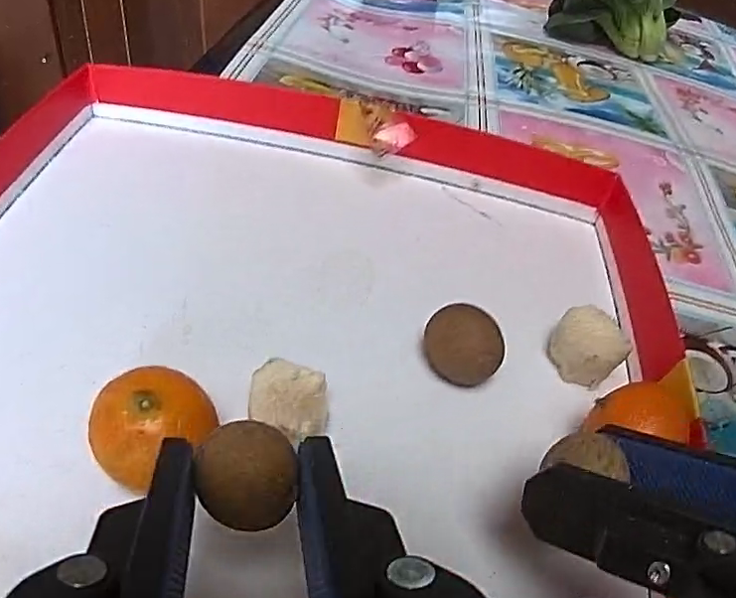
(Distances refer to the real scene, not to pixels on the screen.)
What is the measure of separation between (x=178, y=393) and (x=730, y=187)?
13.75 inches

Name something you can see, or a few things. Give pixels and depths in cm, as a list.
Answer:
- red-rimmed tray (631, 236): 24.0 cm
- brown longan (245, 475): 10.8 cm

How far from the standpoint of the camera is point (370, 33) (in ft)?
1.391

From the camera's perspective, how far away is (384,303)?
8.33 inches

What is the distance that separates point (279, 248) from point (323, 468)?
0.129 metres

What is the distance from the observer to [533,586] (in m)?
0.146

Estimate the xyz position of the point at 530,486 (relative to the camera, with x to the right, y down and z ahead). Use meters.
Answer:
(0.038, 0.041, 0.129)

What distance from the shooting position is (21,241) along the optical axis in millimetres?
202

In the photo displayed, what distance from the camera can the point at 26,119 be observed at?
0.217m

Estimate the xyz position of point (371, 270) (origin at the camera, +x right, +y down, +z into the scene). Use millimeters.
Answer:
(2, -10, 222)

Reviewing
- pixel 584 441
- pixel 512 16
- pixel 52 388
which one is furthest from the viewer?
pixel 512 16

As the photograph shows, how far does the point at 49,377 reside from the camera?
0.164 metres

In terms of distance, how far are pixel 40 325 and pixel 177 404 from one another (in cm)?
7.6

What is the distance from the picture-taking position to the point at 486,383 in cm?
19.3

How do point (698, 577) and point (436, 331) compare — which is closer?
point (698, 577)

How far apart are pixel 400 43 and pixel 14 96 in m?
1.355

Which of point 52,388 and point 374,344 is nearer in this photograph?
point 52,388

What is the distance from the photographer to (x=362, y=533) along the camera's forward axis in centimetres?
9.0
